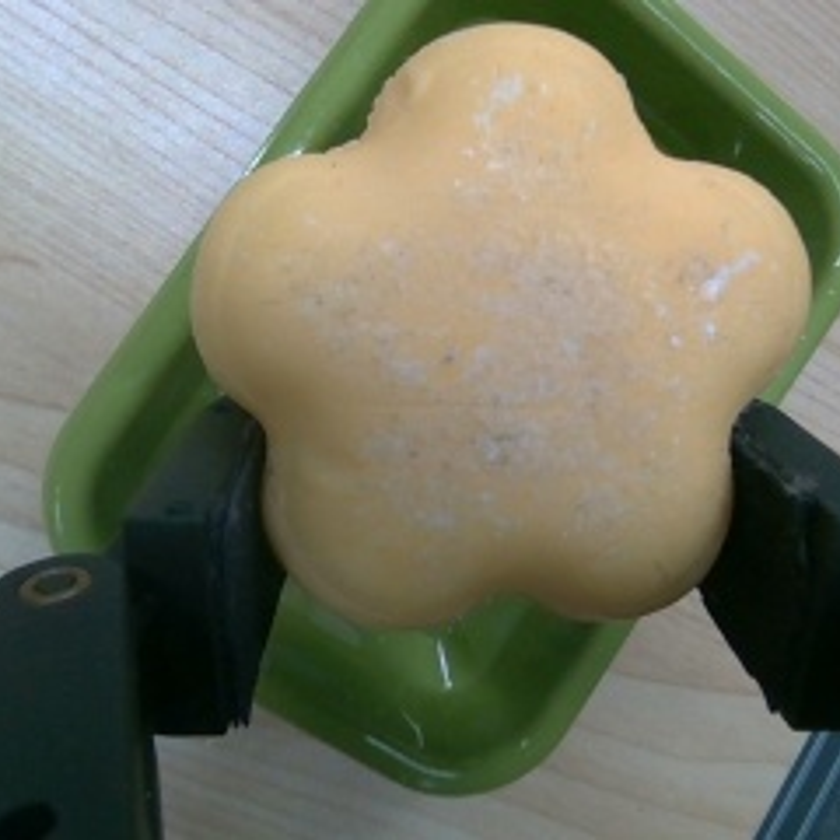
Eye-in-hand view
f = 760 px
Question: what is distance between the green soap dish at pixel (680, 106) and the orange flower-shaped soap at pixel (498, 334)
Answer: About 8.5 cm

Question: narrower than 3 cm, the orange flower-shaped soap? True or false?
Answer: False

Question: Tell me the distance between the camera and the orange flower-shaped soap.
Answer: About 7.3 cm

